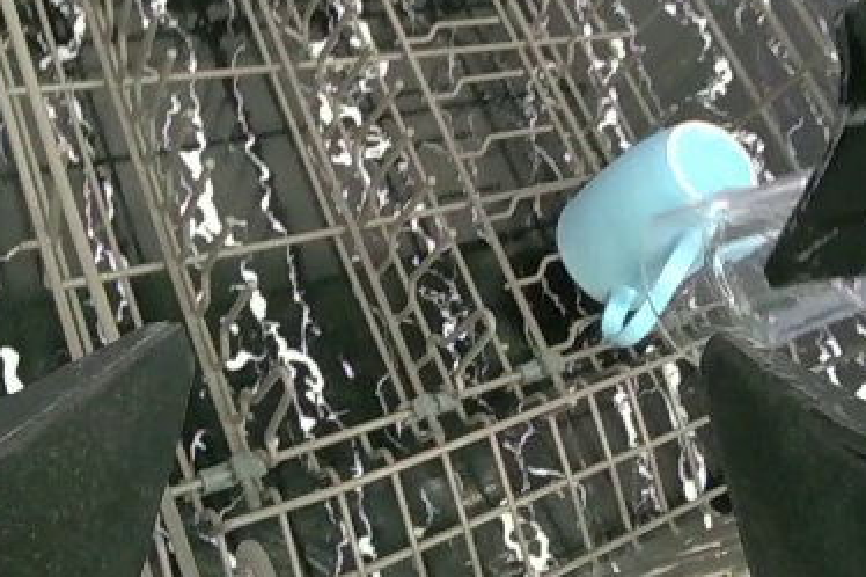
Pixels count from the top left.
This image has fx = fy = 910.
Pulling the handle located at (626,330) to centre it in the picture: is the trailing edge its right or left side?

right

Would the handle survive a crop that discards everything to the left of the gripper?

yes

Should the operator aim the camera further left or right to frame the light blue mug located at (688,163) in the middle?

right

